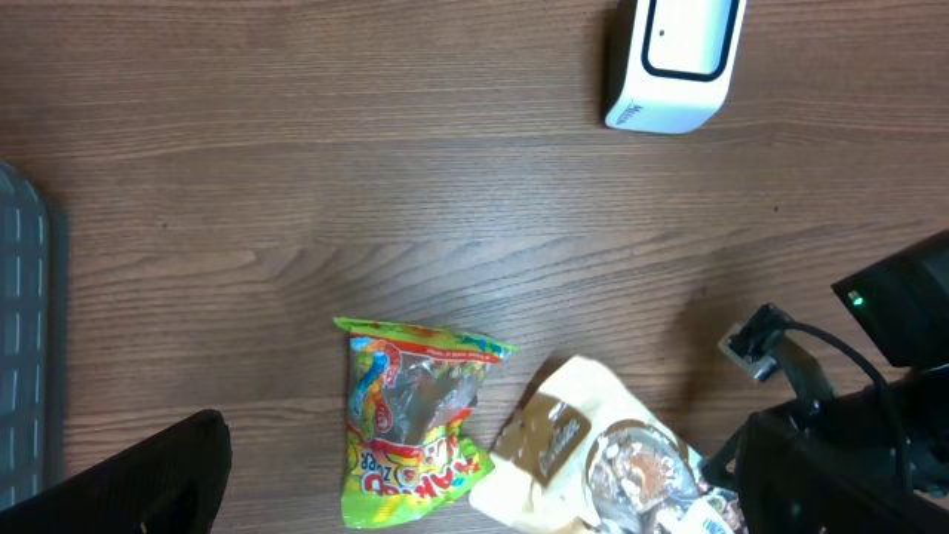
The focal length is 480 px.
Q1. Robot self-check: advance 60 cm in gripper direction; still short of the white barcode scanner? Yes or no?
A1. No

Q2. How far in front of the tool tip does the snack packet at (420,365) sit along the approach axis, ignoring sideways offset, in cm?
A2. 22.8

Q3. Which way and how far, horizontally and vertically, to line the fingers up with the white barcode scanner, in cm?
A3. 15.5 right, then 6.9 up

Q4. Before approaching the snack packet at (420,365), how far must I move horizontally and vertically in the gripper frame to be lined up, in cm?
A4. 4.3 left, then 15.7 down

